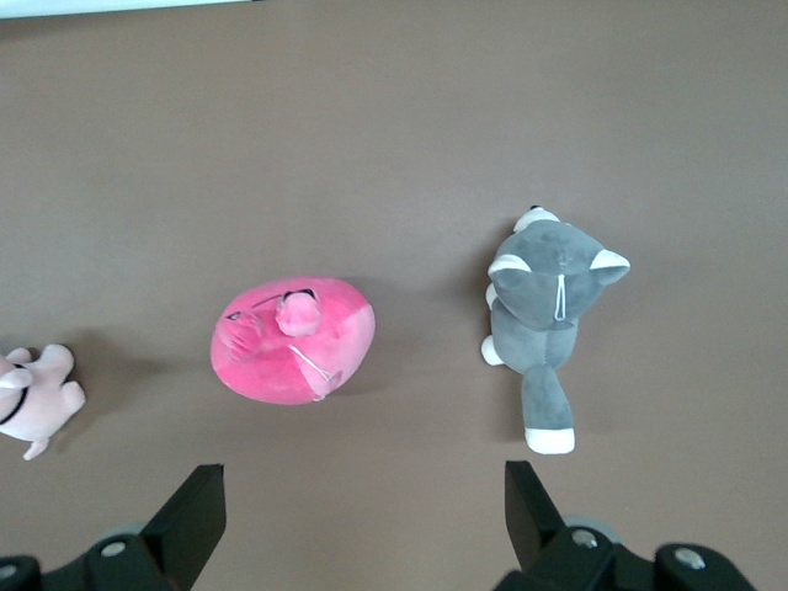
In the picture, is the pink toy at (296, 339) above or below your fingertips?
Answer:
above
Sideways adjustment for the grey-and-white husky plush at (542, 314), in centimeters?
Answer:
right by 16.6 cm
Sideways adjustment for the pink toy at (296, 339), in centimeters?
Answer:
left by 8.0 cm
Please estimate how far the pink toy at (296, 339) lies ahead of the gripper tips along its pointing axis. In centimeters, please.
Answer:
28.1 cm
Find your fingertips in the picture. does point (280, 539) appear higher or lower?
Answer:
lower
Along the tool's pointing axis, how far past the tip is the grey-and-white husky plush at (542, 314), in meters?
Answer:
0.336 m
